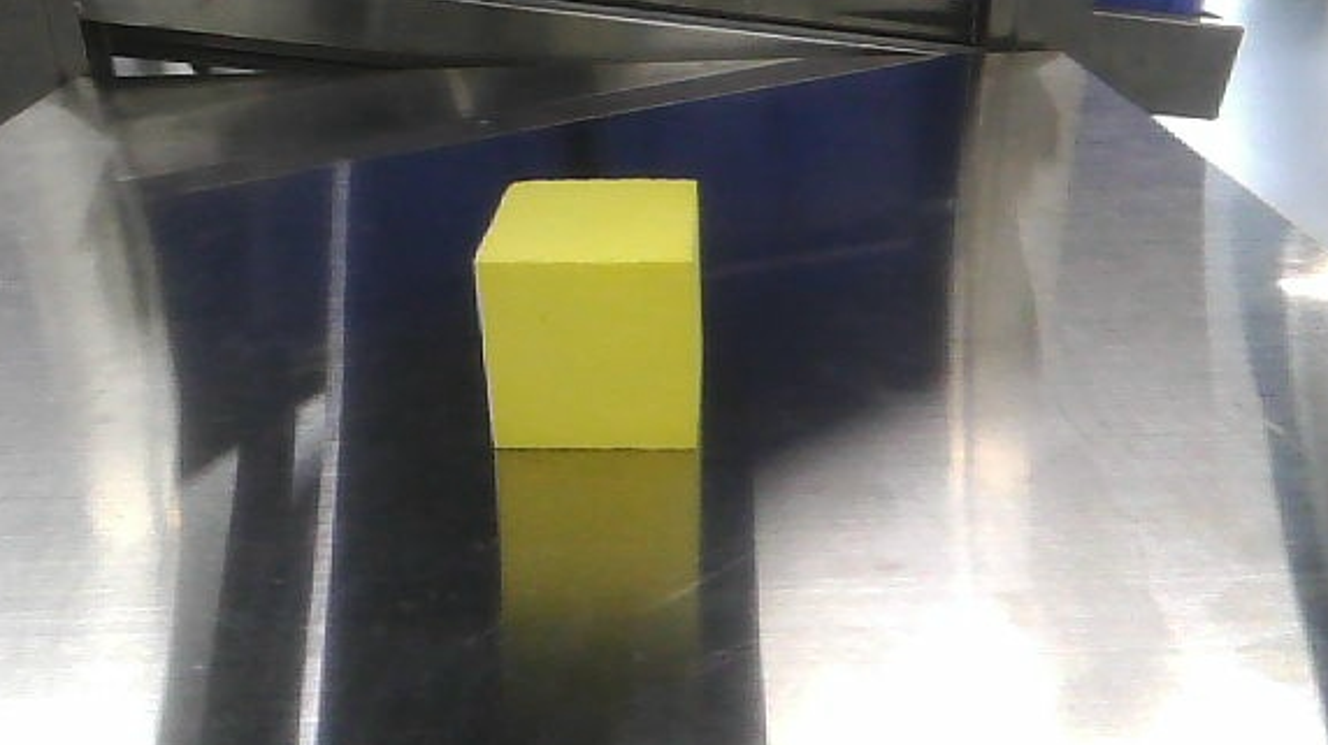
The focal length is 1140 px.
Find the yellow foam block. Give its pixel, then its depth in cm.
(590, 293), 30.9 cm
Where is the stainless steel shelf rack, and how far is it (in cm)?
(110, 35), 73.3 cm
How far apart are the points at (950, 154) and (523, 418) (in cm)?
57.4
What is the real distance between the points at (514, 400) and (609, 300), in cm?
4.2
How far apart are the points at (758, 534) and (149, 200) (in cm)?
63.4
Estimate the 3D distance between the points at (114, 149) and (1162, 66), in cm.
70.1
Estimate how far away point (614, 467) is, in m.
0.33
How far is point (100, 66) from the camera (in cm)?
74.0
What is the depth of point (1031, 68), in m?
0.74
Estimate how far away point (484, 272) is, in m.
0.31
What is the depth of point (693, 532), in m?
0.34
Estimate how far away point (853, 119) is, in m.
0.83
